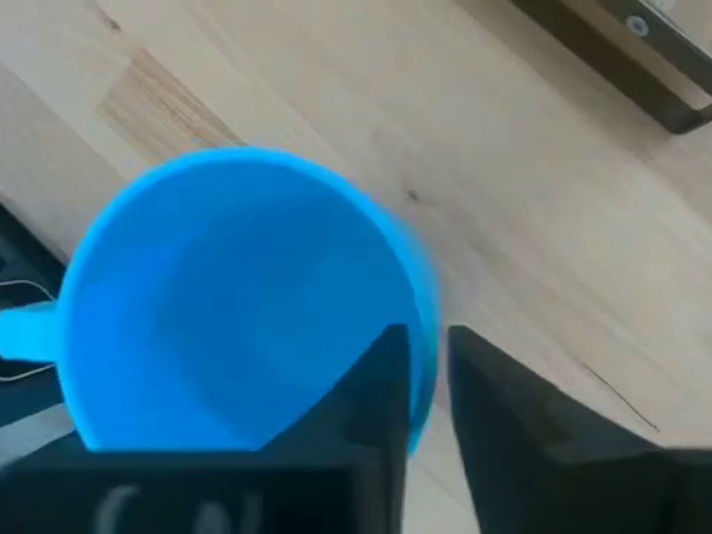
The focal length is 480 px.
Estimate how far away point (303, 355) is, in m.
0.16
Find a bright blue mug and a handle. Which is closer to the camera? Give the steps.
Bright blue mug: at (246, 269), depth ≈ 15.0 cm
Handle: at (25, 325), depth ≈ 12.4 cm
Comparison: 12.4 < 15.0
Closer to the camera: handle
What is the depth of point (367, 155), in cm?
18.9
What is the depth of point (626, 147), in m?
0.17
